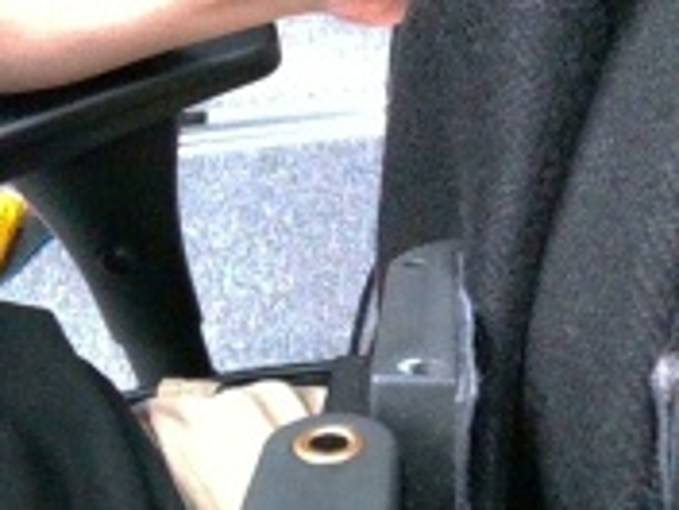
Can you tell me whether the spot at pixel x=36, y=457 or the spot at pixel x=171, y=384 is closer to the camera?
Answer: the spot at pixel x=36, y=457
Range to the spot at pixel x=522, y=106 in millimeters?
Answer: around 86 mm
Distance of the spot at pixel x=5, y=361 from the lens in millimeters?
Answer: around 434 mm
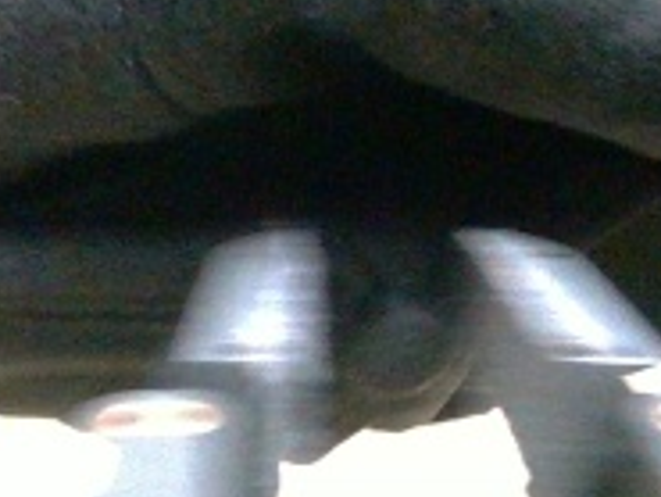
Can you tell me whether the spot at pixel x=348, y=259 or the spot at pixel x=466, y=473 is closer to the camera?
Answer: the spot at pixel x=348, y=259
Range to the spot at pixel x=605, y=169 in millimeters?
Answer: around 124 mm
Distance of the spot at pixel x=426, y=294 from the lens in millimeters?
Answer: around 121 mm
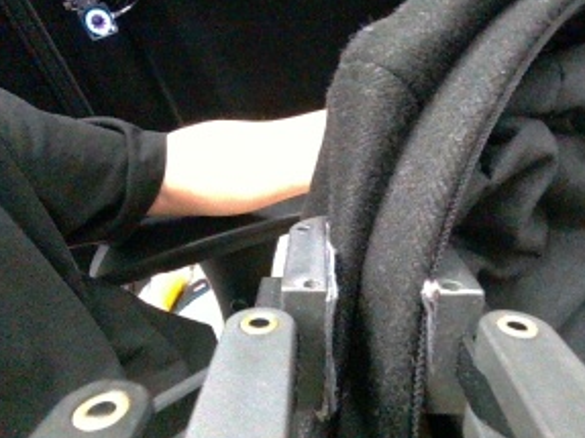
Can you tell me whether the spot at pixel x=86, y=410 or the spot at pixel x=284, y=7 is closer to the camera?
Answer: the spot at pixel x=86, y=410
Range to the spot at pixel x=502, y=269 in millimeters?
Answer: around 148 mm
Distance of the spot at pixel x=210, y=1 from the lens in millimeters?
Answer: around 1290 mm
